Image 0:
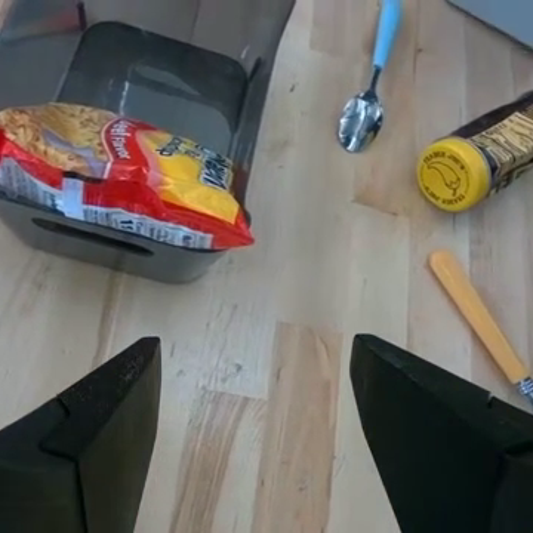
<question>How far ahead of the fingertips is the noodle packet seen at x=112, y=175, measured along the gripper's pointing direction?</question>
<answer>about 3.6 inches</answer>
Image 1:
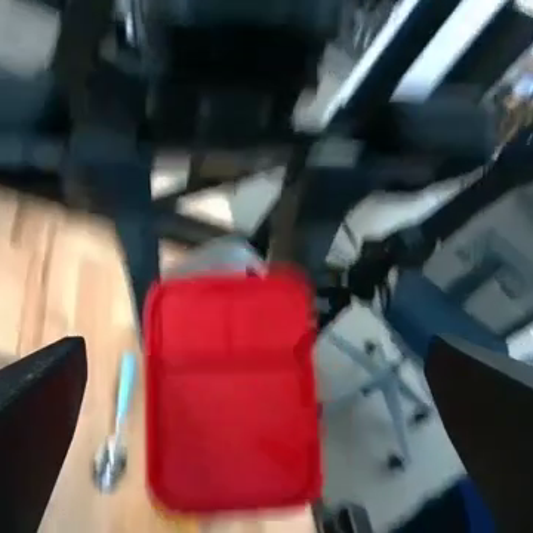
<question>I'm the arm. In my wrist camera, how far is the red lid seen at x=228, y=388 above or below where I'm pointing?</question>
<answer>0.7 inches down</answer>
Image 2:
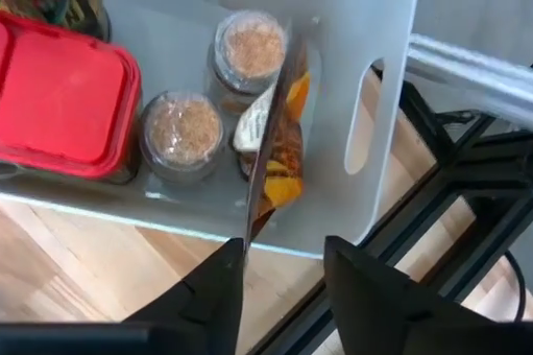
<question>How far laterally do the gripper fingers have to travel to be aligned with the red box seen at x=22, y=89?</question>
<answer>3.3 inches left</answer>
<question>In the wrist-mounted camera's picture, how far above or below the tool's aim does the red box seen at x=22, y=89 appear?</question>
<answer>1.9 inches up</answer>
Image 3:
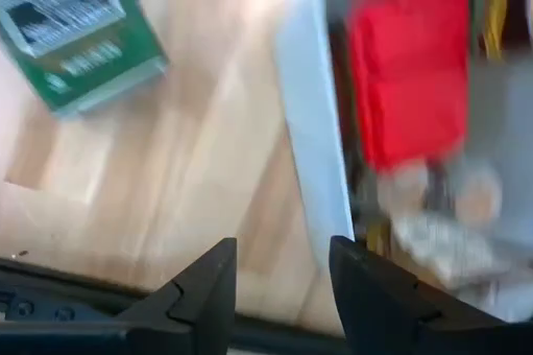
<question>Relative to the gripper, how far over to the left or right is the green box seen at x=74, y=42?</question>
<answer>3.4 inches left</answer>
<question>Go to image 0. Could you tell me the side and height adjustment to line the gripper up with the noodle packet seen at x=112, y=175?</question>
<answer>2.0 inches left; 1.0 inches up</answer>
